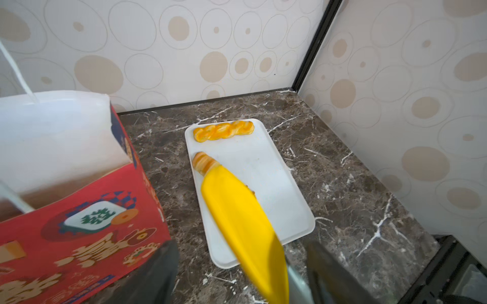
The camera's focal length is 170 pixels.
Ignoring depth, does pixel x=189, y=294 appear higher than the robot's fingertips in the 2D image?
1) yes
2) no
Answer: 2)
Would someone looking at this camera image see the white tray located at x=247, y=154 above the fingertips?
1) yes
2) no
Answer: 1)
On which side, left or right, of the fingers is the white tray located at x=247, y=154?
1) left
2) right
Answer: 2)
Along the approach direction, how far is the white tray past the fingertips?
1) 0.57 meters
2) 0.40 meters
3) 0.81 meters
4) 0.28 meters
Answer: 2)
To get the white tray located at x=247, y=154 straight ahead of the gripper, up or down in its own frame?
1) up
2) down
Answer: 2)
